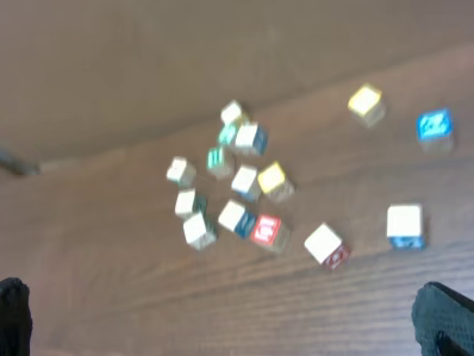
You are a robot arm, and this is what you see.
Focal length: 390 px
Operator: Scanning the photo from the right edge inward, does the white cube located at (x=247, y=186) show up later than the blue-marked cube located at (x=434, y=123)?
Robot: Yes
Operator: Putting the blue-marked cube located at (x=434, y=123) and the white cube located at (x=247, y=186) in a lunchbox without changing their sideways order in the image, on which side does the blue-marked cube located at (x=434, y=123) end up: left or right?
Robot: Right
